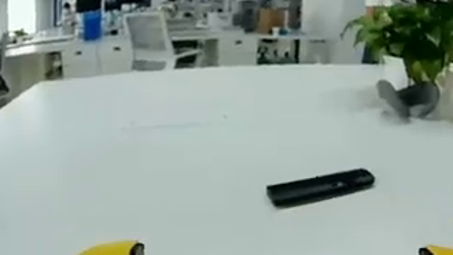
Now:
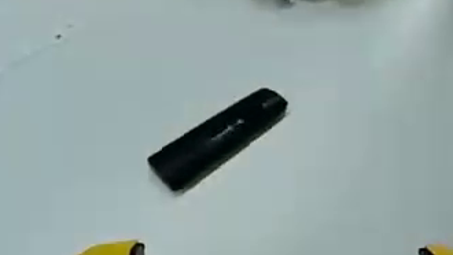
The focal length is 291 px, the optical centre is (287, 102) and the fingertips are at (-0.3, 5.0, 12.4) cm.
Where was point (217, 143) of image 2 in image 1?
[317, 189]
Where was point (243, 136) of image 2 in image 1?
[337, 191]
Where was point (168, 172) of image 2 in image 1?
[278, 196]
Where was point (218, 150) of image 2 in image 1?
[317, 193]
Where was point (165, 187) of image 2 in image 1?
[272, 205]
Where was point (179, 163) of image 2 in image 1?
[287, 193]
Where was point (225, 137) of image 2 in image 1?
[326, 189]
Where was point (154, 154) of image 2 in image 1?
[272, 185]
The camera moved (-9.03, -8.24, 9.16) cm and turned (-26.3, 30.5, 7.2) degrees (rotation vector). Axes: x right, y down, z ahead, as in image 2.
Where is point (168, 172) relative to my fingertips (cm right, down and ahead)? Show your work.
Same point in image 1: (278, 196)
Lens distortion: large, but it mostly cancels out here
With the camera's turn undone = (278, 196) rotated by (26.3, -30.5, -7.2) degrees = (111, 72)
Shift in y = 72 - 172 = -100 px
Pixels from centre = 72 - 102 = -30 px
Depth = (focal length * move down - pixels from centre * move ahead) / shift = (291 * (-8.24) - (-30) * 9.16) / (-100) = (-2397.84 - (-274.8)) / (-100) = -2123.04 / (-100) = 21.2 cm
Right of the camera: about -9.5 cm
Down from the camera: about 5.5 cm
Offset = (right, down, depth) - fingertips = (-9.5, 5.5, 21.2) - (-0.3, 5.0, 12.4) = (-9.2, 0.5, 8.8) cm
Between the fingers? no
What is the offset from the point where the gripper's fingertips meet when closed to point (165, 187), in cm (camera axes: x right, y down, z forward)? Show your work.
Same point in image 1: (272, 205)
Lens distortion: large, but it mostly cancels out here
With the camera's turn undone = (272, 205) rotated by (26.3, -30.5, -7.2) degrees = (106, 82)
Shift in y = 82 - 187 = -105 px
Pixels from centre = 82 - 102 = -20 px
Depth = (focal length * move down - pixels from centre * move ahead) / shift = (291 * (-8.24) - (-20) * 9.16) / (-105) = (-2397.84 - (-183.2)) / (-105) = -2214.64 / (-105) = 21.1 cm
Right of the camera: about -9.8 cm
Down from the camera: about 6.7 cm
Offset = (right, down, depth) - fingertips = (-9.8, 6.7, 21.1) - (-0.3, 5.0, 12.4) = (-9.5, 1.7, 8.7) cm
Between the fingers? no
